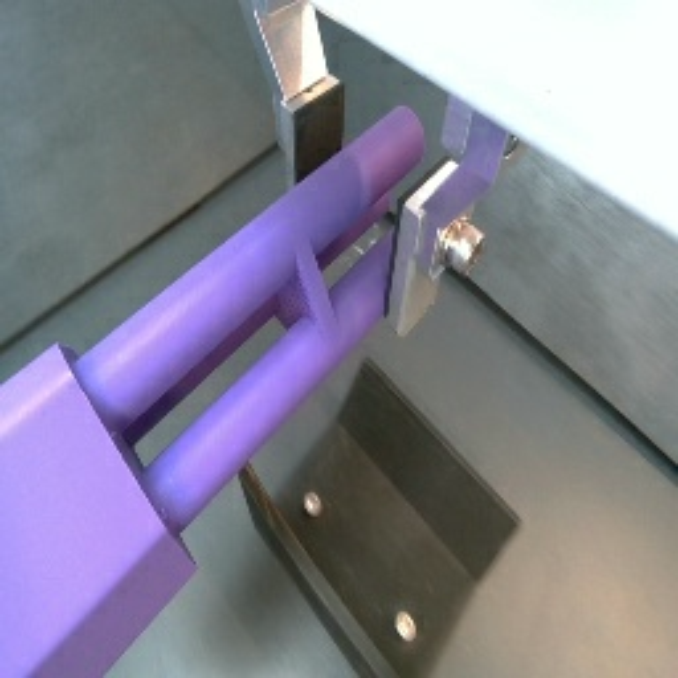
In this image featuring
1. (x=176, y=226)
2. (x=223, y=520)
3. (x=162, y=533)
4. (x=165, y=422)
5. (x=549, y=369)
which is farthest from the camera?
(x=176, y=226)

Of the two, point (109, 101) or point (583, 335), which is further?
point (109, 101)

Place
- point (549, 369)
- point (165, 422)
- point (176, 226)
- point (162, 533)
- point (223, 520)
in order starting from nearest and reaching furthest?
point (162, 533), point (223, 520), point (165, 422), point (549, 369), point (176, 226)

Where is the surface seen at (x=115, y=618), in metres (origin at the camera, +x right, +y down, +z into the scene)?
(-0.051, 0.049, 0.096)

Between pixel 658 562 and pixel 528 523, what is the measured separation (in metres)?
0.082

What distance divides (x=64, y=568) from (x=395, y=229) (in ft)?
0.342

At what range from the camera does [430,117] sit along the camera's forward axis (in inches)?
14.18

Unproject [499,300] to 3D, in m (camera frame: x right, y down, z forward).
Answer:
(0.137, -0.025, 0.336)

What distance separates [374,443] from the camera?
27.8 cm

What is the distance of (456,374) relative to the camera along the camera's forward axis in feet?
1.049

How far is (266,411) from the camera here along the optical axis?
0.401 feet

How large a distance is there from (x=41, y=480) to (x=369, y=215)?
12.5 centimetres

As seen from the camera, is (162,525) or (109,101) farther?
(109,101)

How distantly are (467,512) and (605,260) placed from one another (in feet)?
0.587

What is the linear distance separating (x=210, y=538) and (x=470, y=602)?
163 mm

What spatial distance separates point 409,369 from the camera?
12.60 inches

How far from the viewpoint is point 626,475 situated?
0.289m

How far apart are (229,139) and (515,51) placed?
0.368m

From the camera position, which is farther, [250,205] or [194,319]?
[250,205]

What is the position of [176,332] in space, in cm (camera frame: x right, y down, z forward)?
(-4.0, -0.2, 10.6)

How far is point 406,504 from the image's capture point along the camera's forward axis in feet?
0.879

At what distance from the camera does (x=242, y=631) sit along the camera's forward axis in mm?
240

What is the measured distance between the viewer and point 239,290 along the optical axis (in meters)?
0.114
